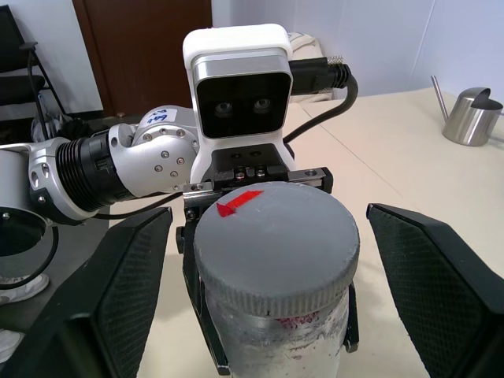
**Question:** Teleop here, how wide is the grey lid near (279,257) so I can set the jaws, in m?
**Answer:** 0.047 m

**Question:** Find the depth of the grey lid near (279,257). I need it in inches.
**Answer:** 3.3 in

